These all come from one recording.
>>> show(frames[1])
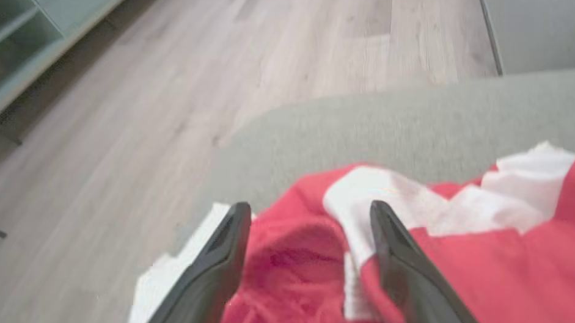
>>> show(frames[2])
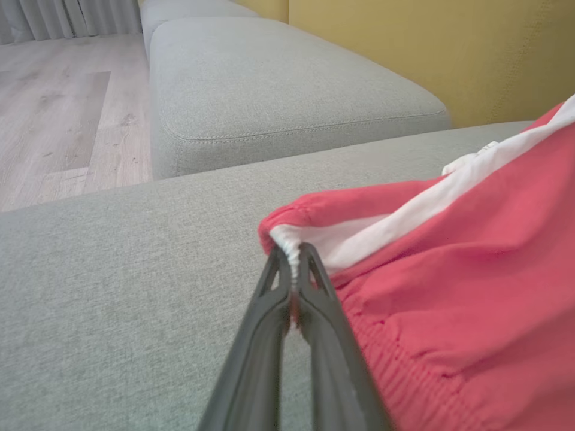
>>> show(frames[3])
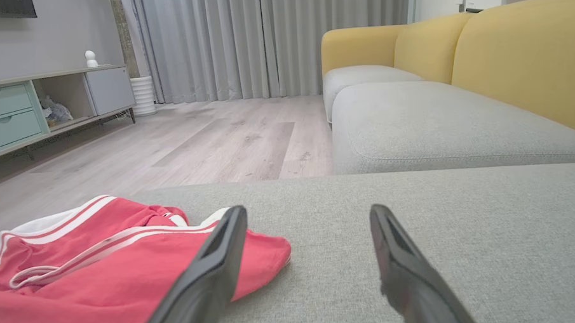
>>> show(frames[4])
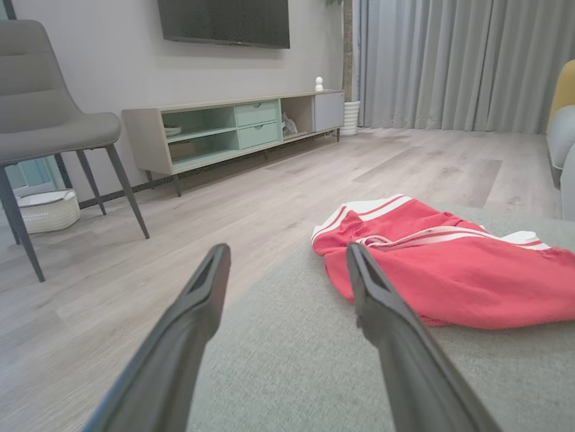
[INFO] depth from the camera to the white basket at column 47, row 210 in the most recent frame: 137.0 cm
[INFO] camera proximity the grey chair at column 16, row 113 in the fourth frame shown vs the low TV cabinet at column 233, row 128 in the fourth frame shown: the grey chair
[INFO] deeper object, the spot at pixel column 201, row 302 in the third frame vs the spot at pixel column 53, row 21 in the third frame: the spot at pixel column 53, row 21 in the third frame
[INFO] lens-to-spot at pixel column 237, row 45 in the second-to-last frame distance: 369.0 cm
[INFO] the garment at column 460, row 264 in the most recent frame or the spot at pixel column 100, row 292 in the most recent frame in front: the garment at column 460, row 264 in the most recent frame
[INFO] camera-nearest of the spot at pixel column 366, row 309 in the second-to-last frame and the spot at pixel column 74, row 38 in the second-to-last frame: the spot at pixel column 366, row 309 in the second-to-last frame
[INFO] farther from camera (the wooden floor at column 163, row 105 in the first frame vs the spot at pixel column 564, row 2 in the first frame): the wooden floor at column 163, row 105 in the first frame
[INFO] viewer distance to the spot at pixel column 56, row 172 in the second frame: 96.0 cm
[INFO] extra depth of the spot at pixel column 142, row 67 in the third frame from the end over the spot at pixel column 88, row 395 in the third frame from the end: 180.6 cm
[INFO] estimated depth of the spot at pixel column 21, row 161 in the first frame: 123.4 cm
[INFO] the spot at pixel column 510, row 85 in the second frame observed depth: 54.9 cm
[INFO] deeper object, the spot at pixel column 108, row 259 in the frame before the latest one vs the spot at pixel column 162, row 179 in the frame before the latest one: the spot at pixel column 162, row 179 in the frame before the latest one
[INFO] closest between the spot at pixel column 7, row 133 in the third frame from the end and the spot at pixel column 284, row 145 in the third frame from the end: the spot at pixel column 284, row 145 in the third frame from the end
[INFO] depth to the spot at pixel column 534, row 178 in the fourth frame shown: 167.1 cm
